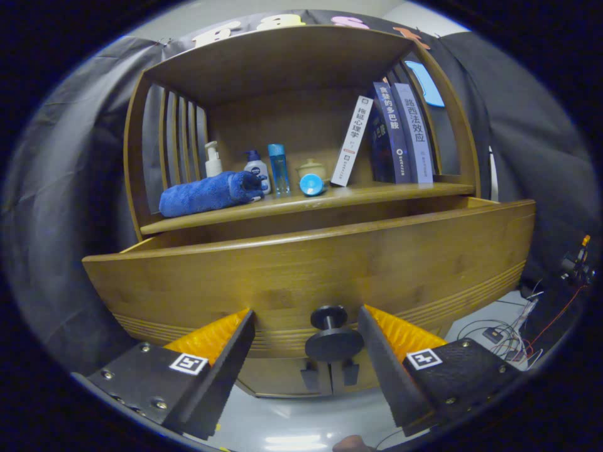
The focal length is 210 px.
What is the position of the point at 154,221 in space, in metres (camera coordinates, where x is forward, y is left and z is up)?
(0.289, 0.254, 0.013)

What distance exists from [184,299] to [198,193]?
0.211 metres

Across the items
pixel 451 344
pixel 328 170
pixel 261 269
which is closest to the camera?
pixel 451 344

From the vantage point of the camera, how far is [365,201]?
245mm

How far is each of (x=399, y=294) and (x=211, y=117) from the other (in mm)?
700

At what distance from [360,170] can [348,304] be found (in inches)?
19.82

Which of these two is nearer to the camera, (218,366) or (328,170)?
(218,366)

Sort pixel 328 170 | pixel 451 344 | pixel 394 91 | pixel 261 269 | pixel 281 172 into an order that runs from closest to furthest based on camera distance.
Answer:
pixel 451 344
pixel 261 269
pixel 394 91
pixel 281 172
pixel 328 170

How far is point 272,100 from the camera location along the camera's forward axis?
1.692ft

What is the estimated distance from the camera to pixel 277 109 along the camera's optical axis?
0.524 metres

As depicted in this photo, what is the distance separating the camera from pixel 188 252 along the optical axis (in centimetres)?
13.5

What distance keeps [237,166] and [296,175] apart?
179 millimetres

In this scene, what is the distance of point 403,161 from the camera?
35.4 centimetres

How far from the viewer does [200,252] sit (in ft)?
0.440

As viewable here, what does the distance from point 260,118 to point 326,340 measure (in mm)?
634

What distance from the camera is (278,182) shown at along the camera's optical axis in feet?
1.667

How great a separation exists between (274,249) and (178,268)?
0.082 m

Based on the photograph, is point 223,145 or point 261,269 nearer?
point 261,269

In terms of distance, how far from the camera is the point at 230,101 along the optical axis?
50.5 centimetres

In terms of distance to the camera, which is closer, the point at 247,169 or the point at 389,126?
the point at 389,126

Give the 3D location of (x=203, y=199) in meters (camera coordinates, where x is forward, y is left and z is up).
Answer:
(0.298, 0.154, 0.050)

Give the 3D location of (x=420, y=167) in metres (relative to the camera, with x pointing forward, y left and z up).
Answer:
(0.327, -0.222, 0.128)

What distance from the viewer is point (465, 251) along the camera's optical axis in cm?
13.7
